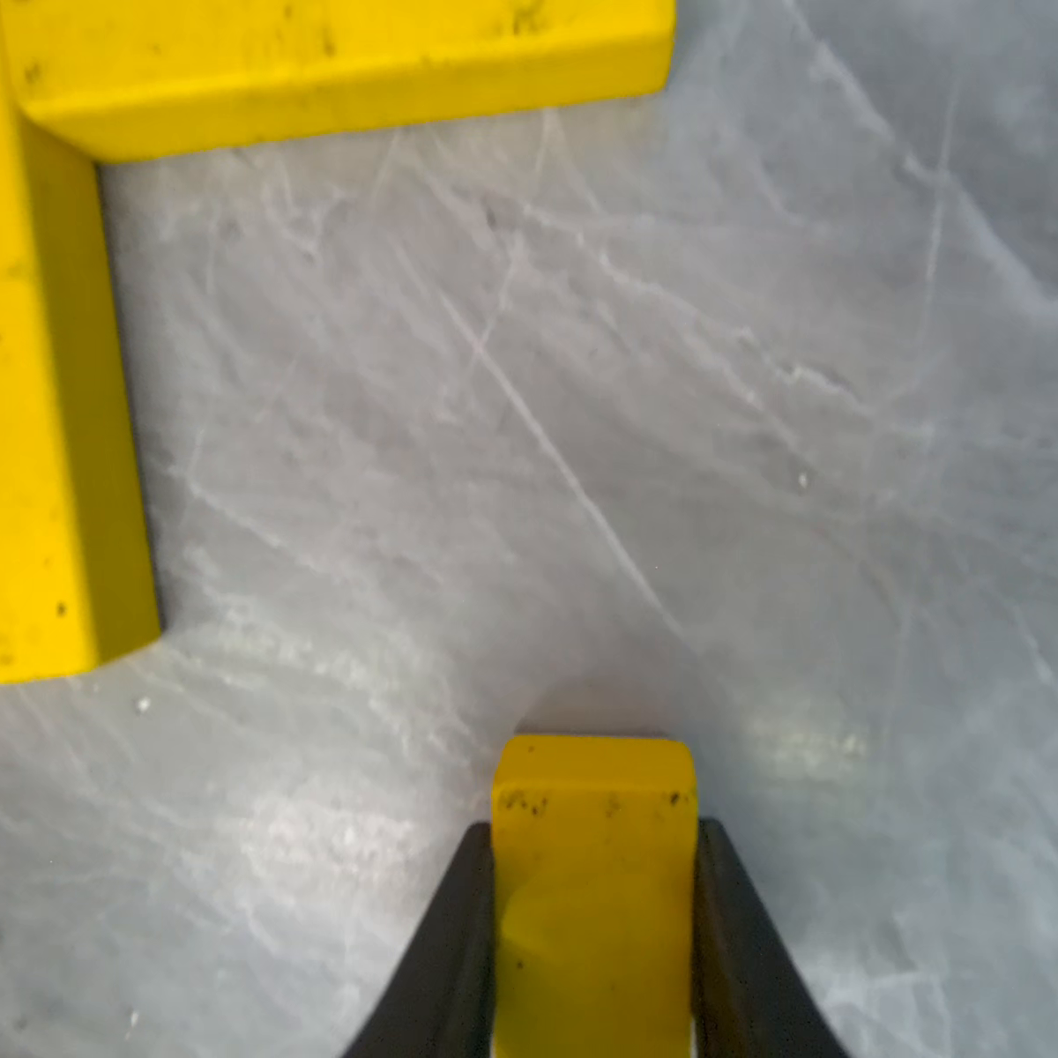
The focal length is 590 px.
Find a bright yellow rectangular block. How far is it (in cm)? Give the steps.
Position in the image: (145, 78)
Endpoints: (12, 80), (665, 80)
Span in pixels = 665 − 12 = 653 px
Actual span ≈ 9.1 cm
Distance = focal length × actual span / span in pixels = 590 × 9.1 / 653 = 8.2 cm
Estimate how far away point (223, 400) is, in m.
0.096
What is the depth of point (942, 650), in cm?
10.0
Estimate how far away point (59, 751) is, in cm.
10.0
